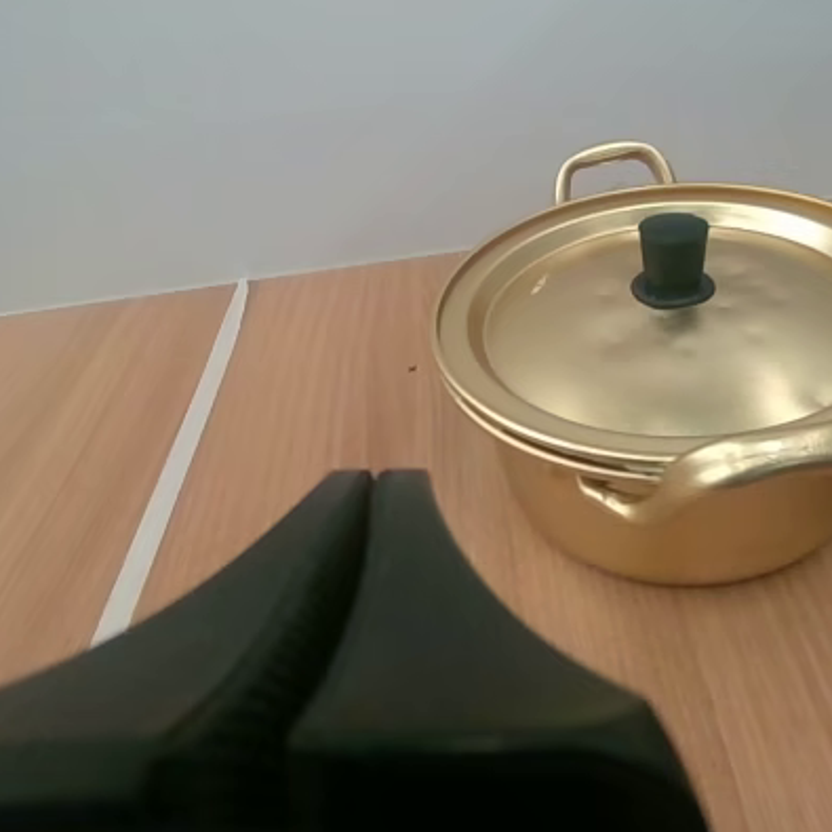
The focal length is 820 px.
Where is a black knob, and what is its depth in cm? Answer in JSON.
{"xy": [675, 239], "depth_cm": 25.9}
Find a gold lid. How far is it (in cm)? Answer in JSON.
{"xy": [824, 323], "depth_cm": 25.9}
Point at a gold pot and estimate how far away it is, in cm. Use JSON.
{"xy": [694, 380], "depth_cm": 24.6}
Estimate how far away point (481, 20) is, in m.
0.427
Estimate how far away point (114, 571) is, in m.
0.312
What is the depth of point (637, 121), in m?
0.461
